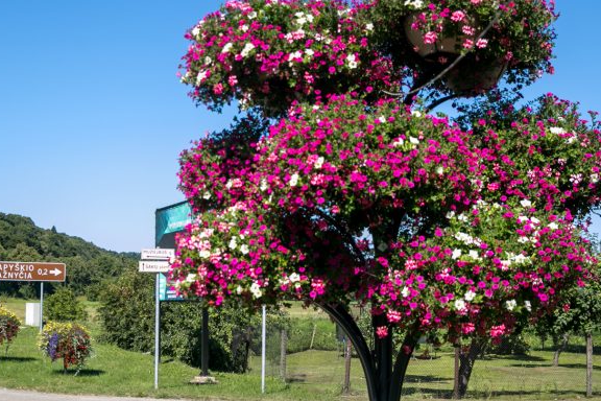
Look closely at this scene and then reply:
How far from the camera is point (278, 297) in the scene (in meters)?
5.62

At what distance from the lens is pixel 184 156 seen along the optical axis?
21.8 ft

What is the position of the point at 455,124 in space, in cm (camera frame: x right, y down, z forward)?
(115, -56, 605)

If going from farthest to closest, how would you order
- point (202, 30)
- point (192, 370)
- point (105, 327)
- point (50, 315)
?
point (50, 315) > point (105, 327) > point (192, 370) > point (202, 30)

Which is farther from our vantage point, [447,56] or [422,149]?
[447,56]

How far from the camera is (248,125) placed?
668 centimetres

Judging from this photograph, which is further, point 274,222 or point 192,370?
point 192,370

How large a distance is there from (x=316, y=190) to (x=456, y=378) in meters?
14.1

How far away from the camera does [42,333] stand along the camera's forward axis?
18.0 m

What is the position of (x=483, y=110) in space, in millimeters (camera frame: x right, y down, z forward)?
(1469, -726, 6555)

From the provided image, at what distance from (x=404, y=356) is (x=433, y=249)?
144 cm

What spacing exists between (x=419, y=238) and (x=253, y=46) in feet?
6.06

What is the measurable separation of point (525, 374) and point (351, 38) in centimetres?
3059

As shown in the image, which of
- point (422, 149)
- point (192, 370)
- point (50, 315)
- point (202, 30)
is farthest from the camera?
point (50, 315)

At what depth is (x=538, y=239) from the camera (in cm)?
528

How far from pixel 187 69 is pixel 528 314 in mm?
3189

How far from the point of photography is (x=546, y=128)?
6.13 meters

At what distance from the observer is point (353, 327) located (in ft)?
21.0

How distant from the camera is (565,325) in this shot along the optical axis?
21.2m

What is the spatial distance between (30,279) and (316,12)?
73.8ft

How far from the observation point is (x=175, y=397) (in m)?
15.6

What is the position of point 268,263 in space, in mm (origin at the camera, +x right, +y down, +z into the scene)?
(-221, 436, 5439)
